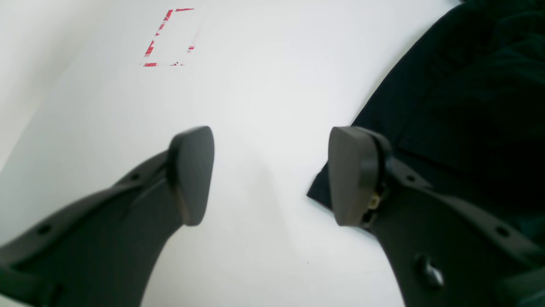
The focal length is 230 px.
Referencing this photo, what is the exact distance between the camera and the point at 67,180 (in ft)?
0.928

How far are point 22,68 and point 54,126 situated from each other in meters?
0.156

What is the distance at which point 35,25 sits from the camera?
39.6cm

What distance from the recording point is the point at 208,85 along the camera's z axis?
1.053 feet

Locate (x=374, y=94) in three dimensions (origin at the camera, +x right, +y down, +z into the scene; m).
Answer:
(0.107, -0.068, 0.256)

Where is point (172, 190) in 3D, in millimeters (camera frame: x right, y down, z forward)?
(-37, 12, 82)

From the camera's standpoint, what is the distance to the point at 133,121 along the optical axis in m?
0.311

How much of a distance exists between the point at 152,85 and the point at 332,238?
0.322 m

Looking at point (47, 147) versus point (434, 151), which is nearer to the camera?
point (434, 151)

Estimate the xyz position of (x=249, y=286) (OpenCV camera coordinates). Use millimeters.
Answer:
(-22, 106, 188)

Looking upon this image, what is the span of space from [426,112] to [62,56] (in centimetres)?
59.5

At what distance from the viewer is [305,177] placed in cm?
22.7

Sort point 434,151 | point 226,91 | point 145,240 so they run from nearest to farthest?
1. point 145,240
2. point 434,151
3. point 226,91

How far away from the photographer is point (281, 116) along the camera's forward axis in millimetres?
271

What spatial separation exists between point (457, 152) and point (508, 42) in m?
0.148

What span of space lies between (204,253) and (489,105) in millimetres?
287

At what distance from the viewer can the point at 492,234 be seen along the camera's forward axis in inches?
1.98

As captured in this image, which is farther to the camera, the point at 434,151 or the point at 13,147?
the point at 13,147

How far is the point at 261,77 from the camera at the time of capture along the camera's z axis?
0.310 m

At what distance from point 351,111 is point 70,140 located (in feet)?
1.217

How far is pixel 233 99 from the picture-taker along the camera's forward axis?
0.300 metres

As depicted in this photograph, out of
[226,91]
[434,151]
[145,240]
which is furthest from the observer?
[226,91]

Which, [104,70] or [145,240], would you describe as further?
[104,70]
